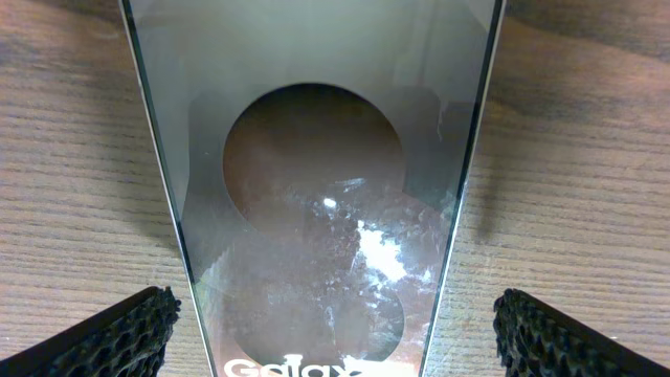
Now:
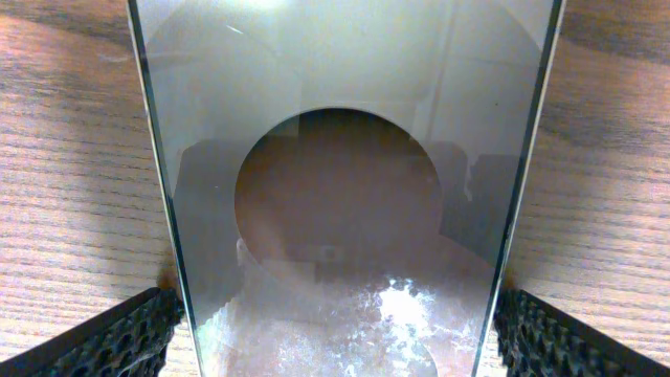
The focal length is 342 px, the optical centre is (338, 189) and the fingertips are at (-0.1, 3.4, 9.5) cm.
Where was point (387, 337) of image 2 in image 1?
[360, 282]
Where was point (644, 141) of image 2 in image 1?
[582, 111]
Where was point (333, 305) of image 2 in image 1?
[312, 255]
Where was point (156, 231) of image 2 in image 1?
[153, 194]
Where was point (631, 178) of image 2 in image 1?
[571, 143]
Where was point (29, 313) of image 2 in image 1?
[41, 268]
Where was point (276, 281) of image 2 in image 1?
[263, 235]
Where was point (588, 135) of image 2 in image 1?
[535, 106]
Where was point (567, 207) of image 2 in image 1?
[517, 170]
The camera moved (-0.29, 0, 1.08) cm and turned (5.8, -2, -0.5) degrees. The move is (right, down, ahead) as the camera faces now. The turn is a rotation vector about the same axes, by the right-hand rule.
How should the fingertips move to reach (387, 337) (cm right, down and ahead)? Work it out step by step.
In image 1: (360, 282)
Lens distortion: small
Without the rotation = (360, 282) rotated by (-5.8, 2, 0.5) degrees = (372, 321)
Disparity in y = 321 − 337 = -16 px
Pixels from centre = 321 − 189 = 132 px
Depth = (focal length × move down − pixels from centre × move ahead) / disparity = (342 × 0 − 132 × 1.08) / (-16) = (0 − 142.56) / (-16) = -142.56 / (-16) = 8.9 cm
Right of the camera = (x − centre x) × depth / focal length = (387 − 338) × 8.9 / 342 = 1.3 cm
Down from the camera = (y − centre y) × depth / focal length = (337 − 189) × 8.9 / 342 = 3.9 cm
Offset = (right, down, depth) − fingertips = (1.3, 3.9, 8.9) − (-0.1, 3.4, 9.5) = (1.4, 0.5, -0.6) cm
Between the fingers? yes
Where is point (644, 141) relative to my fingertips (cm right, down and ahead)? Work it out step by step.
In image 1: (582, 111)
Lens distortion: small
Without the rotation = (582, 111) rotated by (-5.8, 2, 0.5) degrees = (596, 147)
Disparity in x = 596 − 644 = -48 px
Pixels from centre = 596 − 338 = 258 px
Depth = (focal length × move right − pixels from centre × move ahead) / disparity = (342 × (-0.29) − 258 × 1.08) / (-48) = (-99.18 − 278.64) / (-48) = -377.82 / (-48) = 7.9 cm
Right of the camera = (x − centre x) × depth / focal length = (644 − 338) × 7.9 / 342 = 7.1 cm
Down from the camera = (y − centre y) × depth / focal length = (141 − 189) × 7.9 / 342 = -1.1 cm
Offset = (right, down, depth) − fingertips = (7.1, -1.1, 7.9) − (-0.1, 3.4, 9.5) = (7.2, -4.5, -1.6) cm
Between the fingers? no
